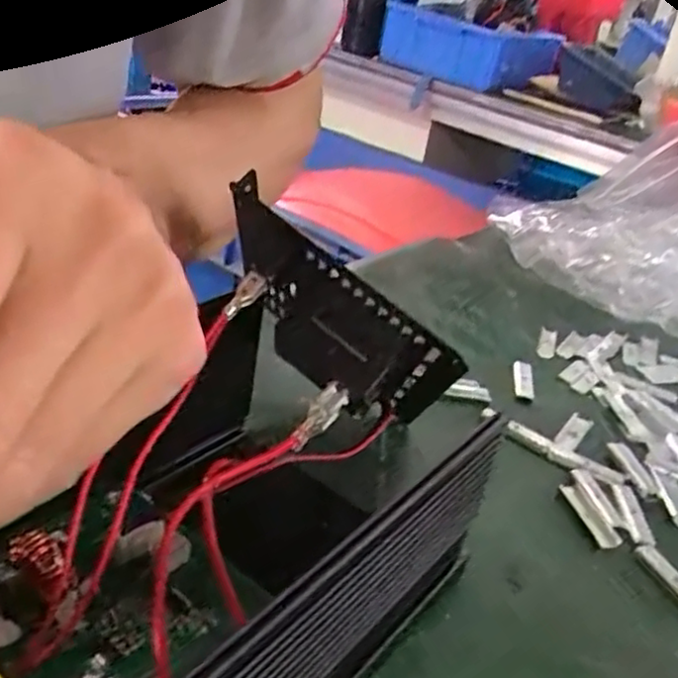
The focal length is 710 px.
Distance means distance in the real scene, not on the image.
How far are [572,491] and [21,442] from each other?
0.202 metres

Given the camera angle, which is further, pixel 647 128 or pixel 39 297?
pixel 647 128

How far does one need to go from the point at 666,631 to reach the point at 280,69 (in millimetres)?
259

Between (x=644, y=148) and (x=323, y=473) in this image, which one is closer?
(x=323, y=473)

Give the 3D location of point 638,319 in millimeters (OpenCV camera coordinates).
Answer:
(159, -10, 377)

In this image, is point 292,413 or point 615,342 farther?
point 615,342

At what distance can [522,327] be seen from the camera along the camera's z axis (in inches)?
16.81

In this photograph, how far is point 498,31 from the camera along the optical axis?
918 mm

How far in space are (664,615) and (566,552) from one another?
0.111 feet

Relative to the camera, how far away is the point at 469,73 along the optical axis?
3.035ft

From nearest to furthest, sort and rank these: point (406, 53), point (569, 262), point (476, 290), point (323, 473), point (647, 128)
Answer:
point (323, 473) → point (569, 262) → point (476, 290) → point (647, 128) → point (406, 53)

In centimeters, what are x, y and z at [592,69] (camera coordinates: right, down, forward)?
(32.8, -34.8, 92.2)

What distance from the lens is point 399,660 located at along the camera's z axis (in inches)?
7.51

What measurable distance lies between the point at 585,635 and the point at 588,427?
0.349ft

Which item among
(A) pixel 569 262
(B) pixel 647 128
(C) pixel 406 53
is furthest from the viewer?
(C) pixel 406 53

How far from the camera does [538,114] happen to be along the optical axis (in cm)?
87.6

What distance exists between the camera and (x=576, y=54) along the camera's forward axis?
0.963 meters

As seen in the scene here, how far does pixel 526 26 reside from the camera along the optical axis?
0.946m

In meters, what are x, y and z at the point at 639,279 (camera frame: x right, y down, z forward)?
(0.158, -0.031, 0.375)

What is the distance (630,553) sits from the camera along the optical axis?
0.240 m

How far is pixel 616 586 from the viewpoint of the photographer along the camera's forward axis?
0.230 metres

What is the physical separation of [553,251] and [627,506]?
20.7cm
